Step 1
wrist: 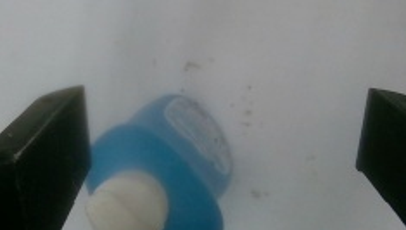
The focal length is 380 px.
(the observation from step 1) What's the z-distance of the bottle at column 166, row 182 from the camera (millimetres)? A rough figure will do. about 174 millimetres
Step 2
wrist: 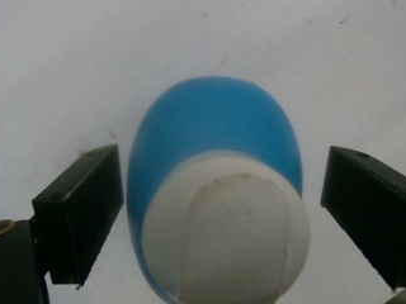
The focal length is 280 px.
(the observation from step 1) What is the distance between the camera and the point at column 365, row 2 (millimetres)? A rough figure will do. about 312 millimetres
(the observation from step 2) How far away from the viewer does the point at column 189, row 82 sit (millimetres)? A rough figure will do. about 226 millimetres
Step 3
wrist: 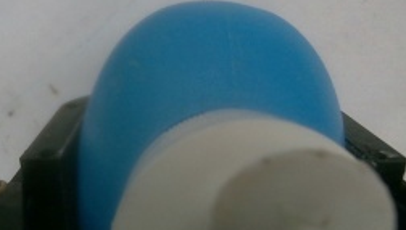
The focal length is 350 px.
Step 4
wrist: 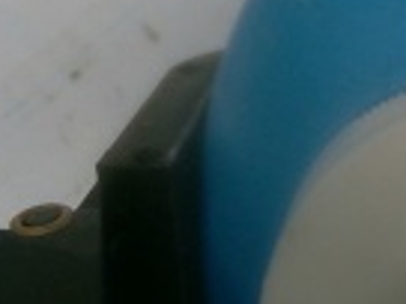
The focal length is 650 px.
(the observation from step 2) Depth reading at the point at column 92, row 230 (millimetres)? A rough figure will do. about 81 millimetres
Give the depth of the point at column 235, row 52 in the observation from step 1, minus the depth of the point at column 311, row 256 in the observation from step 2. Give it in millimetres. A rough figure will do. 73 millimetres
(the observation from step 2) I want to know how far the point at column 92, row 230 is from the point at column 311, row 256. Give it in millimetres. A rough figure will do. about 232 millimetres
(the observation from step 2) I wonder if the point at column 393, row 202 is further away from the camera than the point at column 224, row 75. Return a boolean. false
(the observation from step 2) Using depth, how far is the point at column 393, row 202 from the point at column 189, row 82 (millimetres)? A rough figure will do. about 179 millimetres
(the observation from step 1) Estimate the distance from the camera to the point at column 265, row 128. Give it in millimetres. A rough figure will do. about 337 millimetres
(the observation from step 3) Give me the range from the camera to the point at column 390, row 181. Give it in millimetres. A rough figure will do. about 83 millimetres
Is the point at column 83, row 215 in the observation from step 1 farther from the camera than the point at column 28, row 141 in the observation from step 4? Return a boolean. true
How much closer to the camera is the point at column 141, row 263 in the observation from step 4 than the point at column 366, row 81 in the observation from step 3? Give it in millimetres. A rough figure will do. 155 millimetres
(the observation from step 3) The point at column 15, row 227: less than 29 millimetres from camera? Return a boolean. false
